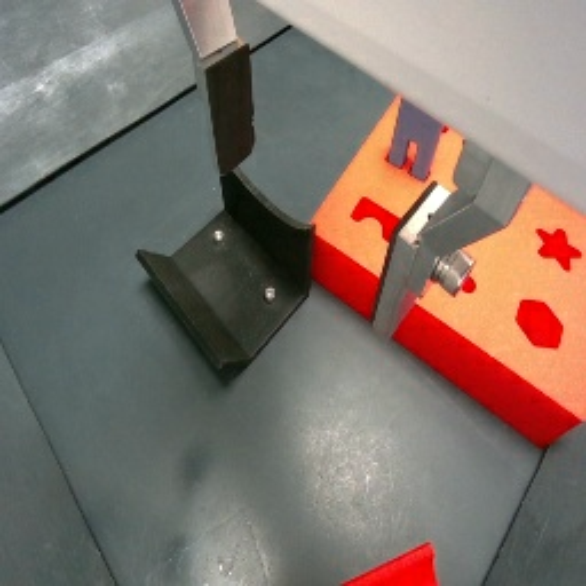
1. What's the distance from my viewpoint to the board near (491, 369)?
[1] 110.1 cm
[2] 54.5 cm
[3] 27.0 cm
[3] 27.0 cm
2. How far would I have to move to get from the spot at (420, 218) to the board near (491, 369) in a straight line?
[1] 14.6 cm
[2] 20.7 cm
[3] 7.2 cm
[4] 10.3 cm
[2] 20.7 cm
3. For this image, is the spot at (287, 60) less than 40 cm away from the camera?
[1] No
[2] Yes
[1] No
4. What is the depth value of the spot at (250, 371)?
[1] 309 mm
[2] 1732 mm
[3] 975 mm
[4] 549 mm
[1] 309 mm
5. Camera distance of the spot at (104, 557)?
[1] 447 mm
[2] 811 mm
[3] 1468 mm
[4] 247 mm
[4] 247 mm
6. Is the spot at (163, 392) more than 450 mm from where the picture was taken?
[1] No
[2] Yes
[1] No
